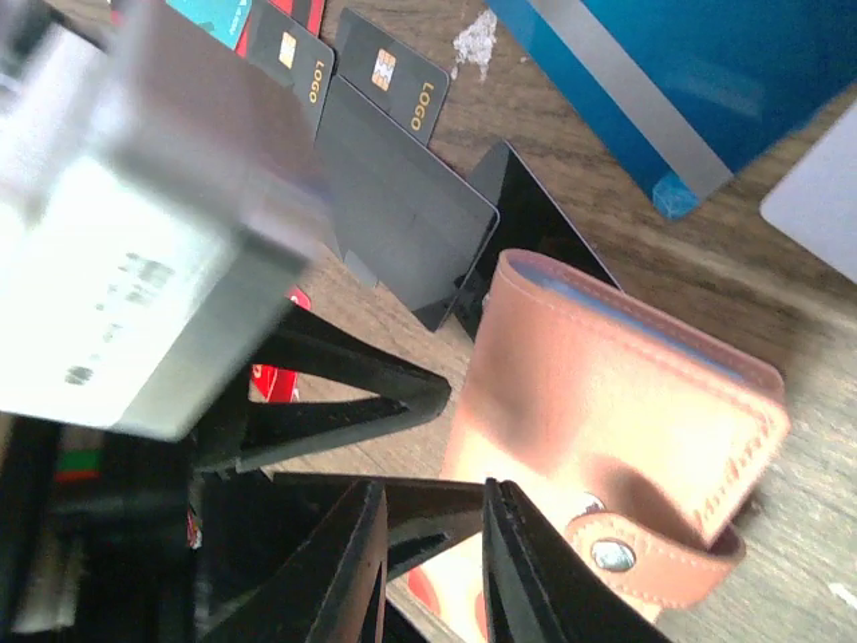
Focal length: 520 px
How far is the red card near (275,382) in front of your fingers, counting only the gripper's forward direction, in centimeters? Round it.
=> around 17 centimeters
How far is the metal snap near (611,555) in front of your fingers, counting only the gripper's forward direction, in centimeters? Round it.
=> around 2 centimeters
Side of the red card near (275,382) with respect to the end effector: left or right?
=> left
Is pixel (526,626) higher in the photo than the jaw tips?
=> no
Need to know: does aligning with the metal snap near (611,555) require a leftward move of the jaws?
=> no
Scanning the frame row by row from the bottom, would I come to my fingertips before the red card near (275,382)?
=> yes
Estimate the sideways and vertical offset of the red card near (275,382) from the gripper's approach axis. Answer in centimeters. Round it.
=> left 9 centimeters, down 8 centimeters
